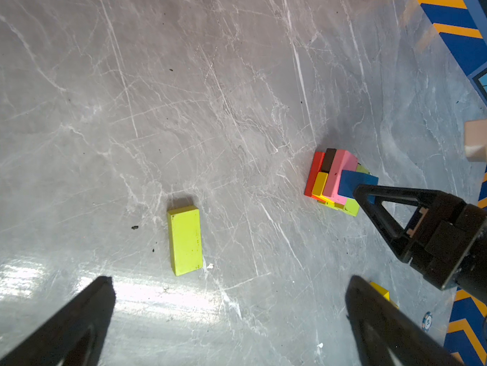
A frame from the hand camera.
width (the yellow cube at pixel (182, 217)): 3.1 centimeters
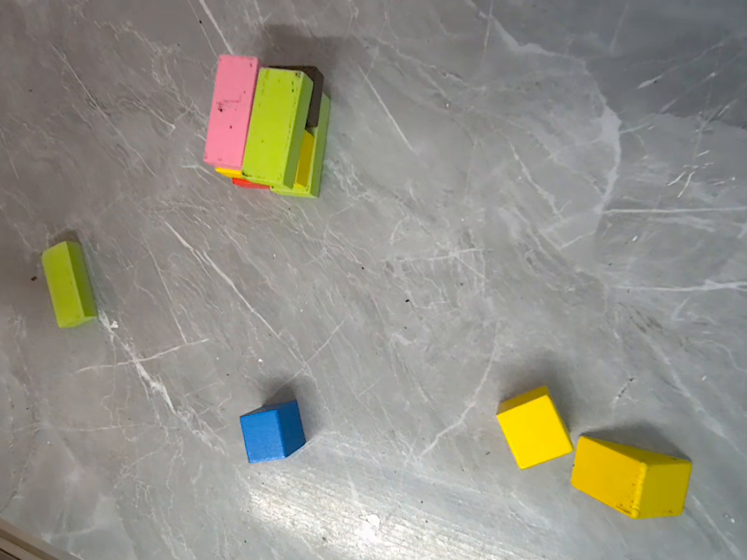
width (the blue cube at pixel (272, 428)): 3.9 centimeters
